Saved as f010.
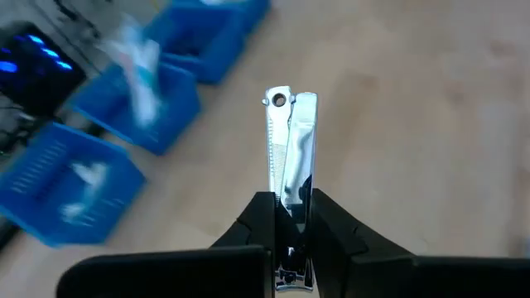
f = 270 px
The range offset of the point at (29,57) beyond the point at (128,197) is 1598 millimetres.
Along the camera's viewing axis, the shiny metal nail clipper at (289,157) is 92 millimetres out.
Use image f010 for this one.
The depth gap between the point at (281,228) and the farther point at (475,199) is 156 millimetres.
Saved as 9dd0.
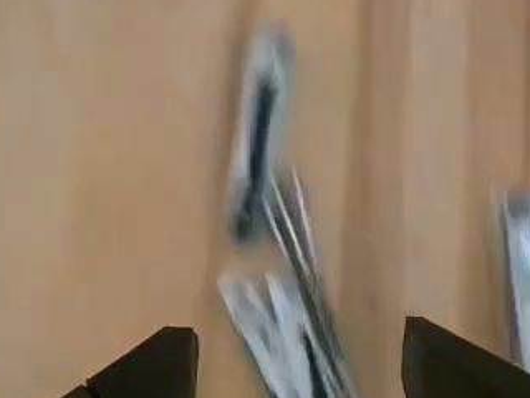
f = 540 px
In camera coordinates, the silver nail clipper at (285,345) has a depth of 181 millimetres.
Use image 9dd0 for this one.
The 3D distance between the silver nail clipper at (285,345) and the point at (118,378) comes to 114 millimetres.
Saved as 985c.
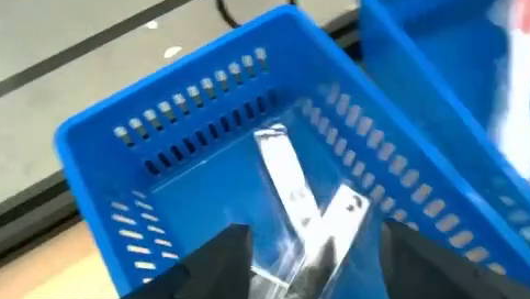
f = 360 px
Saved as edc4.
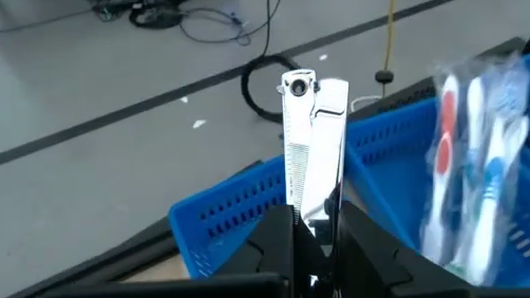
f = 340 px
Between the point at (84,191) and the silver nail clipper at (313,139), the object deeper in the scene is the point at (84,191).
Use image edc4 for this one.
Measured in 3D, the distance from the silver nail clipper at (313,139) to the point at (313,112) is 8 millimetres.
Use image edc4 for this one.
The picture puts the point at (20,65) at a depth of 1852 millimetres.
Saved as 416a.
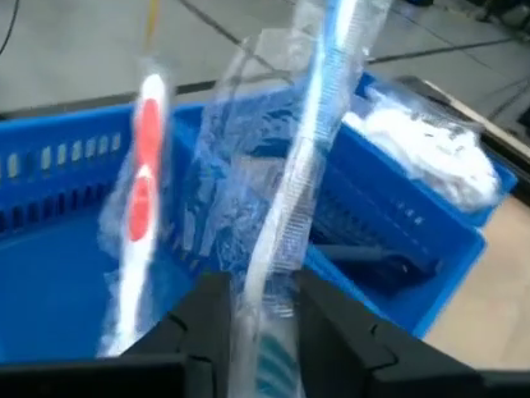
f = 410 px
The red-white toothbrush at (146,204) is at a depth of 164 millimetres.
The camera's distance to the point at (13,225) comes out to 174 millimetres.
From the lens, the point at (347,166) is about 271 millimetres away.
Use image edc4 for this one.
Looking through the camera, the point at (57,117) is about 1585 millimetres away.
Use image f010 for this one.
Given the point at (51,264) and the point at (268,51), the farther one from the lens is the point at (268,51).
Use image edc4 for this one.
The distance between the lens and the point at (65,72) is 1790 millimetres.
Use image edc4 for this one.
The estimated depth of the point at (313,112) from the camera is 98 millimetres.
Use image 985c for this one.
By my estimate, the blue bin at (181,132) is 169 millimetres from the camera.
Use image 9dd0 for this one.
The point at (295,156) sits 200 millimetres from the camera.
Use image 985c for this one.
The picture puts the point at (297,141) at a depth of 187 millimetres.
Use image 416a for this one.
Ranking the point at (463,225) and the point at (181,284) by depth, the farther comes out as the point at (463,225).
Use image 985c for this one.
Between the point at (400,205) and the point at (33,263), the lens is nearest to the point at (400,205).
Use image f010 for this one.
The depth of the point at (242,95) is 369 millimetres.
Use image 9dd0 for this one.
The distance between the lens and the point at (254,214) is 192 millimetres.
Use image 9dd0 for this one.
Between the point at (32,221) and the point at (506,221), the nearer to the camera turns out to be the point at (32,221).
